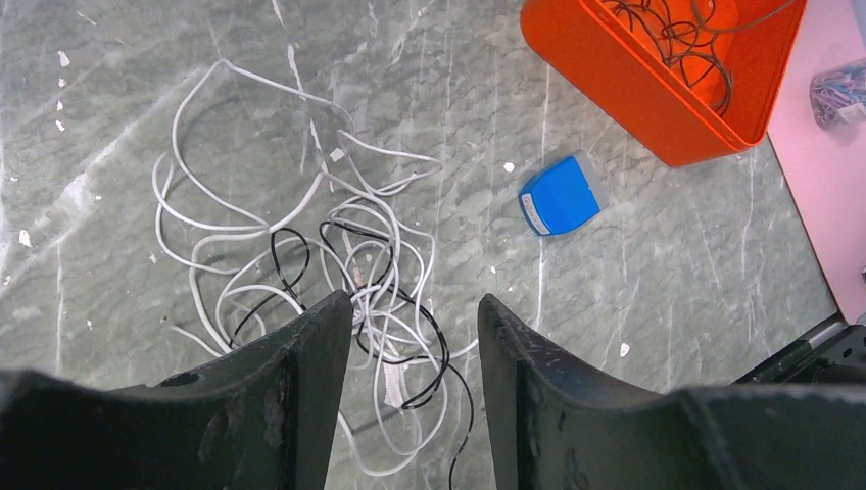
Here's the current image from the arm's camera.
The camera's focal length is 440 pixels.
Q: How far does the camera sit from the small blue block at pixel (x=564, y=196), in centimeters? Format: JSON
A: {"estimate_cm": 28.1}
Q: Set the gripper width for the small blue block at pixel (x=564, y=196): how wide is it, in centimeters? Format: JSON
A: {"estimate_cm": 5.6}
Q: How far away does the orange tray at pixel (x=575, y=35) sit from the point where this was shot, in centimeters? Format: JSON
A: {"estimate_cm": 27.5}
